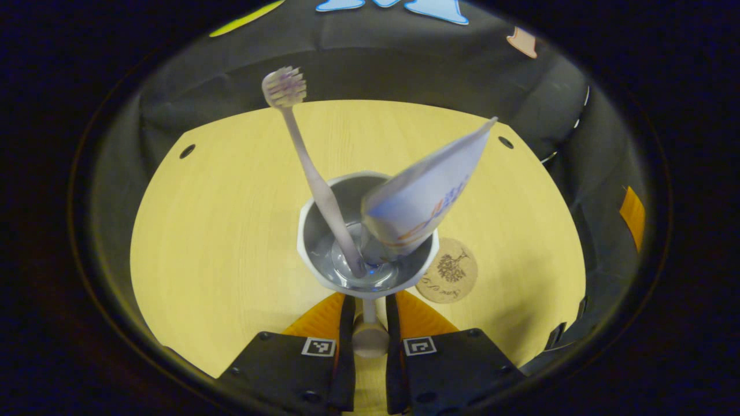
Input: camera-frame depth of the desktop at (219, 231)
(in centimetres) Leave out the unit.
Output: 20.8
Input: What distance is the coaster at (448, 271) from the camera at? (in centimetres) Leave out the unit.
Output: 21.8
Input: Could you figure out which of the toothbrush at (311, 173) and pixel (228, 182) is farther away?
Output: pixel (228, 182)
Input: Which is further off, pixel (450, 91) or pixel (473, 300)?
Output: pixel (450, 91)
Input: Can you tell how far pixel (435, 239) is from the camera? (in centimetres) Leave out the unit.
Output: 10.2
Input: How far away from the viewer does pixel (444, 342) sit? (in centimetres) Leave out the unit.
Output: 6.1
